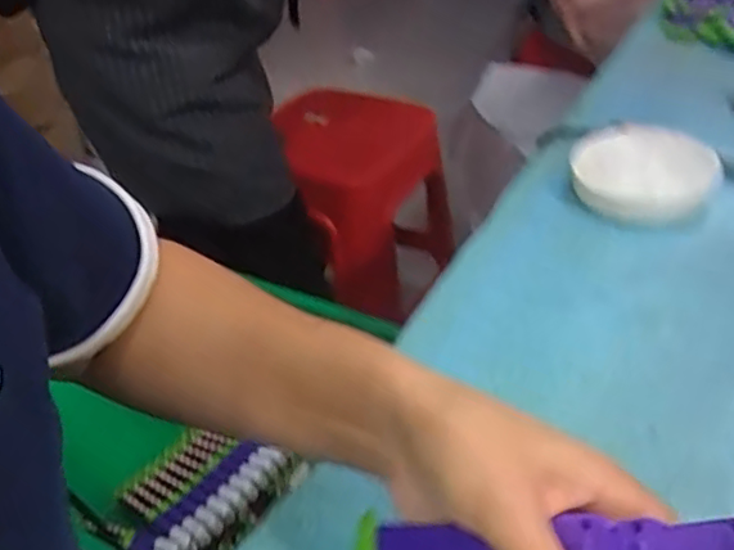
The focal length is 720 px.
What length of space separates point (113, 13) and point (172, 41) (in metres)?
0.07

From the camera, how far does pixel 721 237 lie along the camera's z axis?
53.3 centimetres

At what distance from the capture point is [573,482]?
271mm

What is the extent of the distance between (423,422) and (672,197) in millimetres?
359

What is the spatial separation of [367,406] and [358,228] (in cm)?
127.2

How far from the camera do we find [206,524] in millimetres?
681

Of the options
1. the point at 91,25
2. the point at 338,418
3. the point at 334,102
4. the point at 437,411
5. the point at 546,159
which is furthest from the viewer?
the point at 334,102

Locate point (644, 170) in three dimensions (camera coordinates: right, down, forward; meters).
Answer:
(0.221, -0.083, 0.582)

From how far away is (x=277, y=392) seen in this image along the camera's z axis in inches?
13.25

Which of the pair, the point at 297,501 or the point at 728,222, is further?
the point at 728,222

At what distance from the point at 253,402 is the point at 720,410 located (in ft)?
0.90

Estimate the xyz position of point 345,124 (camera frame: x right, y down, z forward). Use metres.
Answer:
(-0.047, -0.325, 1.554)

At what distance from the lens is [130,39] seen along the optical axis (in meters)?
0.85

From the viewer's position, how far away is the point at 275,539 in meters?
0.38

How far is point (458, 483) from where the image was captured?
264 millimetres

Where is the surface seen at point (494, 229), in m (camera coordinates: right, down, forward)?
(0.099, -0.036, 0.567)

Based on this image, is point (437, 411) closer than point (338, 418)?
Yes

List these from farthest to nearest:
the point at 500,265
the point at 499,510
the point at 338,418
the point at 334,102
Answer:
the point at 334,102, the point at 500,265, the point at 338,418, the point at 499,510

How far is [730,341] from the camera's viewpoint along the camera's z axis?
0.46 metres

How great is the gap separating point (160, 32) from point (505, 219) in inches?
20.33

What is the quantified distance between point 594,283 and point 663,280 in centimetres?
4.5

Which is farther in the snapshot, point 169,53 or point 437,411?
point 169,53

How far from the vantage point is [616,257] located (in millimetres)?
525
